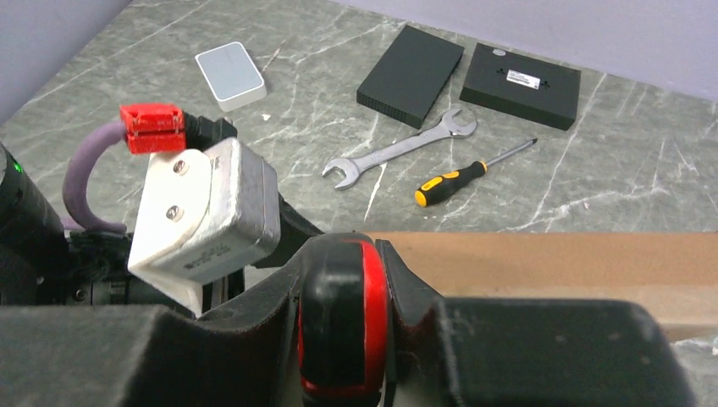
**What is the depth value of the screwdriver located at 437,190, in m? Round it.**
about 0.43 meters

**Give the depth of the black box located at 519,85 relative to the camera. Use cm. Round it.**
about 52 centimeters

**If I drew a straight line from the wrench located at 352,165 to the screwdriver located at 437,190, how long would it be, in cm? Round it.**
about 11 centimeters

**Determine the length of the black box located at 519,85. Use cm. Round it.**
about 16 centimeters

